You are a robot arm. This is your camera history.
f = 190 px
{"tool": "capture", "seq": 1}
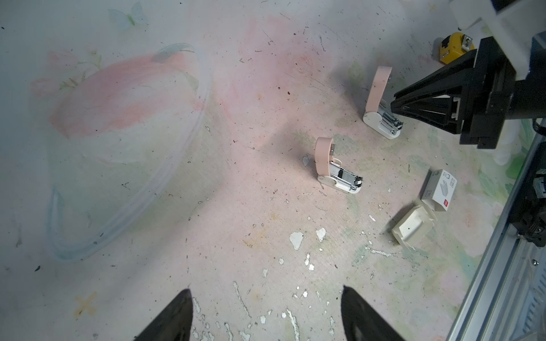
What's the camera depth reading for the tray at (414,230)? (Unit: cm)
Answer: 28.0
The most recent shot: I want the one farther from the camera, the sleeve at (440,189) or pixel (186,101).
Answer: sleeve at (440,189)
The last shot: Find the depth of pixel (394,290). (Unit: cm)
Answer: 26.9
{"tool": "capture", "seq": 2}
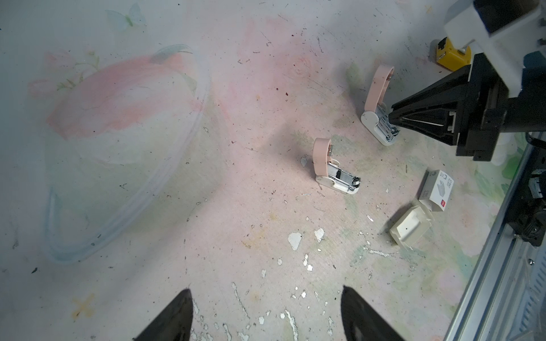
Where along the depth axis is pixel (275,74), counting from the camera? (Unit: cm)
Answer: 28.3
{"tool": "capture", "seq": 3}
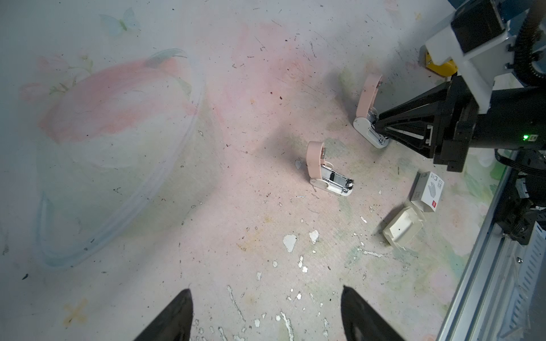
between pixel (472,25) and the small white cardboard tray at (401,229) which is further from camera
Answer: small white cardboard tray at (401,229)
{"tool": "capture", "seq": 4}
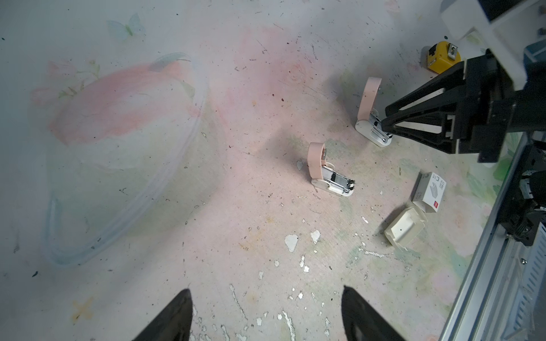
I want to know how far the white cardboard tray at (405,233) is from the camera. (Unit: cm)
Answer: 28.3
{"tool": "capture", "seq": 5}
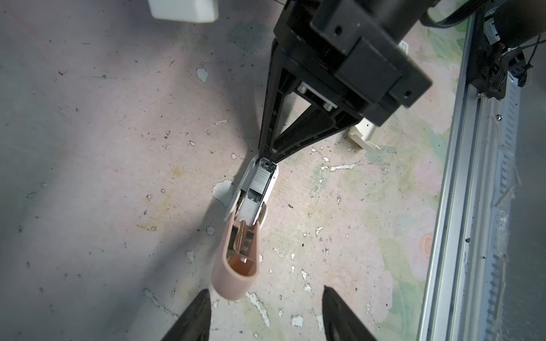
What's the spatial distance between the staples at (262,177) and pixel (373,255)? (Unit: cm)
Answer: 14.8
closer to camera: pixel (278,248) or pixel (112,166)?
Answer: pixel (112,166)
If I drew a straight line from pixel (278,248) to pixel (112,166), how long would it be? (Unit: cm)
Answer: 14.5
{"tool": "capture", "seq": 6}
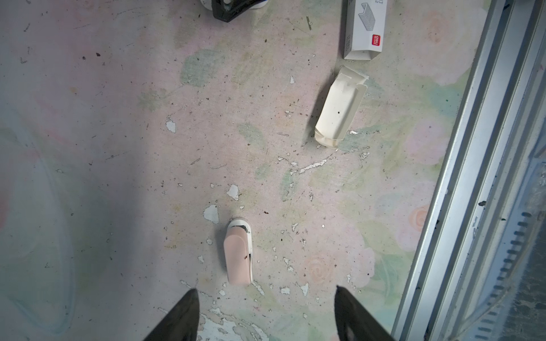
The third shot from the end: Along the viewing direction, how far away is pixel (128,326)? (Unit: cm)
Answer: 19.5
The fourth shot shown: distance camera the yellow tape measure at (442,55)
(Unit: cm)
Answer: 34.8
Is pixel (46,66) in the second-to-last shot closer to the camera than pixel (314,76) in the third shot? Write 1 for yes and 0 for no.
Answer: 1
